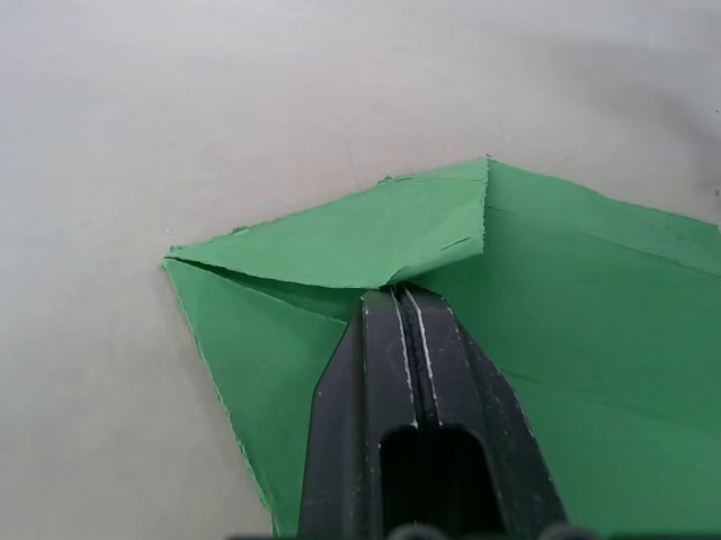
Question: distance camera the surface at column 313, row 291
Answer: 104 millimeters

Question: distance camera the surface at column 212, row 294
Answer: 105 millimeters

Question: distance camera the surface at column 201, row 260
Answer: 110 millimeters

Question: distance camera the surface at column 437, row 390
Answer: 61 millimeters

